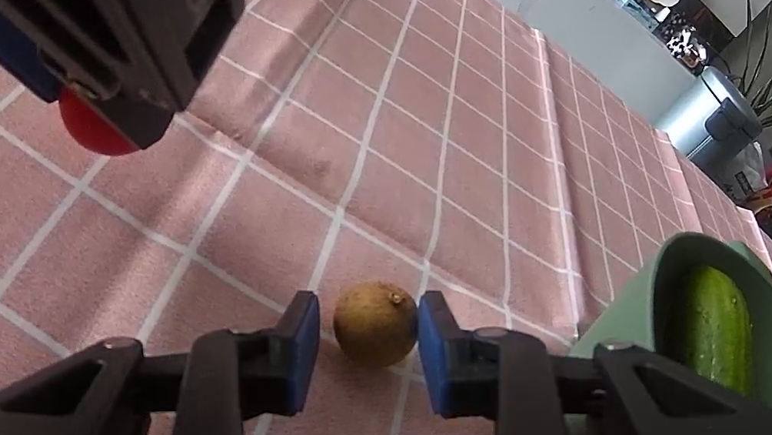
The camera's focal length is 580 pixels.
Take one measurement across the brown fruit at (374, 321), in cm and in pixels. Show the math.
Physical size ≈ 2.6 cm
Endpoints: (374, 280), (374, 369)
Size in pixels = 369 - 280 = 89 px
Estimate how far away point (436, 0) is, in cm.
40.3
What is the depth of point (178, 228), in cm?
16.4
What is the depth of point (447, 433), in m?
0.166
